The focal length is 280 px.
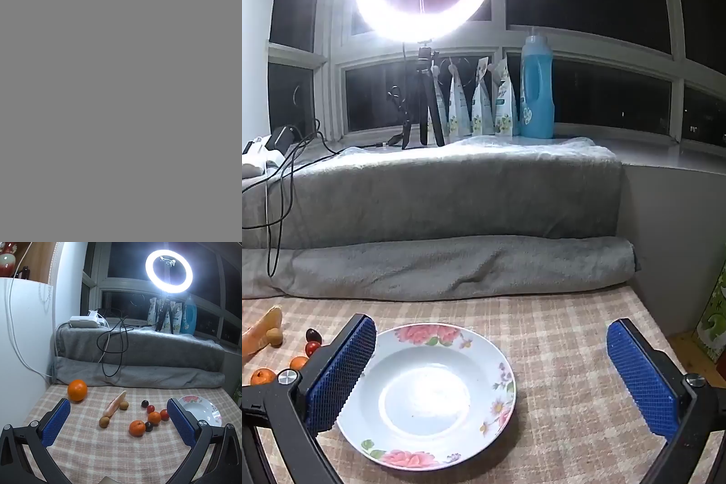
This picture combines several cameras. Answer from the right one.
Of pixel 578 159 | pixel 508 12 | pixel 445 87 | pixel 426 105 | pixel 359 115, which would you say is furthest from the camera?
pixel 359 115

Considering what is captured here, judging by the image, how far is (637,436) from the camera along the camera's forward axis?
0.614 feet

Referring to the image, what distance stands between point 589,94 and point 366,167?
1045 mm

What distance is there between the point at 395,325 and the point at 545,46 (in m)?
0.696

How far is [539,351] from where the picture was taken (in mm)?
308

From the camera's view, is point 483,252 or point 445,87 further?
point 445,87

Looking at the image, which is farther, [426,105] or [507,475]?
[426,105]

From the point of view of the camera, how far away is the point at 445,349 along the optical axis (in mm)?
294

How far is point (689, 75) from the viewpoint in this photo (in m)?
0.912

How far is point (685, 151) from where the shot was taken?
673 mm

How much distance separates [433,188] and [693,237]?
0.496m

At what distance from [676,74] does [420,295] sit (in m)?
1.444

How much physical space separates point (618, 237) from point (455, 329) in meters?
0.288

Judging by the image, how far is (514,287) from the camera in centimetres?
39.8

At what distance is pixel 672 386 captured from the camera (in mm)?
60

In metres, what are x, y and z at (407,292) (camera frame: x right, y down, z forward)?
(-0.112, 0.074, 0.394)

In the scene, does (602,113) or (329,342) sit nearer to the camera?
(329,342)

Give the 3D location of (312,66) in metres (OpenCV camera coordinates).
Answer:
(-0.684, -0.688, 0.782)

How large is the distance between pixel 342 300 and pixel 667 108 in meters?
1.491

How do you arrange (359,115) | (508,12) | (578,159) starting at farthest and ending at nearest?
(359,115) → (508,12) → (578,159)

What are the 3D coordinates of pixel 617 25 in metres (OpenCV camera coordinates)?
(0.594, -0.969, 0.863)

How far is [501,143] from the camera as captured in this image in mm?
440

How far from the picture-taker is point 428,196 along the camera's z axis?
0.393 meters
